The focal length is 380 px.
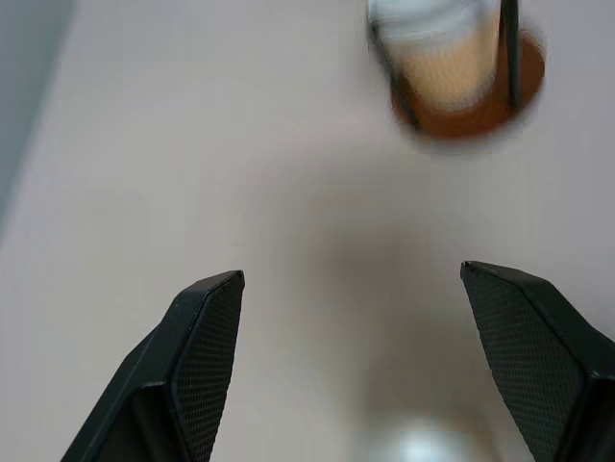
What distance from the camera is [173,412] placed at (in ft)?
0.197

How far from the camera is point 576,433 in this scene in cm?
6.2

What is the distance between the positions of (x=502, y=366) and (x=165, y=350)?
0.070 metres

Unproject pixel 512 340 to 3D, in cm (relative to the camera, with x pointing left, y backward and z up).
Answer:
(-4.3, -7.9, -2.3)

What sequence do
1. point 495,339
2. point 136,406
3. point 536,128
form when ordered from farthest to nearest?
point 536,128, point 495,339, point 136,406

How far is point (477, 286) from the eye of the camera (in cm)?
9.8

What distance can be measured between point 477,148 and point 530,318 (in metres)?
0.202

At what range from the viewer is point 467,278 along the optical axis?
105 millimetres

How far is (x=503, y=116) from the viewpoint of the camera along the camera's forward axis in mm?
244

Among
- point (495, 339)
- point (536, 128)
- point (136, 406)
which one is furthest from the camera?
point (536, 128)

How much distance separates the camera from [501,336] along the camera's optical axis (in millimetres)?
84

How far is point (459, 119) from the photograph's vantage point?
0.256 metres

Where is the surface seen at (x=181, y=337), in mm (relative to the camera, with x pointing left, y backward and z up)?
(22, -67, -18)

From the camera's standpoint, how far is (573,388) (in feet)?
0.200

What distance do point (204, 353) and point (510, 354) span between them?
2.49 inches

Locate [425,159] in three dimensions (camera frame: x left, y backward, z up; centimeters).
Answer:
(-8.1, -26.1, 5.1)

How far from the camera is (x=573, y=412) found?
61mm

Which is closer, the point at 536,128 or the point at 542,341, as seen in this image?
the point at 542,341

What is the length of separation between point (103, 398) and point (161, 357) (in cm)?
1.0

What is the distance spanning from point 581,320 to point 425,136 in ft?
0.712

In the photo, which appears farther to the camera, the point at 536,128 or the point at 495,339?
the point at 536,128

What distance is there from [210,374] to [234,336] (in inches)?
0.82
